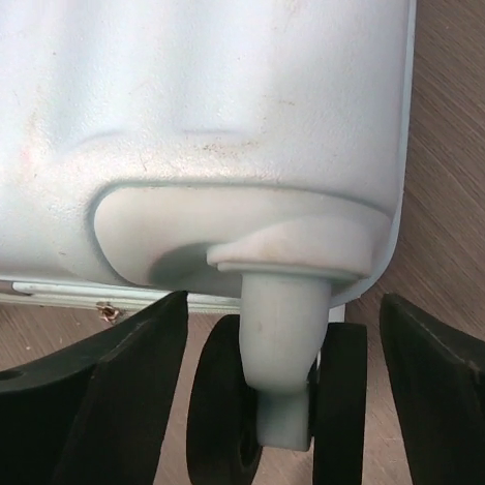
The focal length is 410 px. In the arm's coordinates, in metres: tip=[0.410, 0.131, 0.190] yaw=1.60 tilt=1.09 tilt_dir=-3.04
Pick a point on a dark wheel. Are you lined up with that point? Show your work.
Dark wheel: pixel (223, 450)
Going straight down, the gripper lands at: (282, 301)
Error right in the picture ≈ -0.013 m
Error up in the picture ≈ -0.046 m
Picture right, in the arm's axes = (cos(yaw), sin(yaw)) = (cos(1.60), sin(1.60)) = (-0.029, 1.000)
Picture up, in the arm's axes = (-sin(yaw), cos(yaw)) = (-1.000, -0.029)
Move = error right × picture right + error up × picture up = -0.013 × (-0.029, 1.000) + (-0.046) × (-1.000, -0.029) = (0.046, -0.012) m
Target = tip + move = (0.410, 0.131) + (0.046, -0.012) = (0.456, 0.119) m
Length of the move = √(0.046² + (-0.012)²) = 0.048 m
Lined up (within 0.02 m)? 0.048 ≥ 0.02, so no
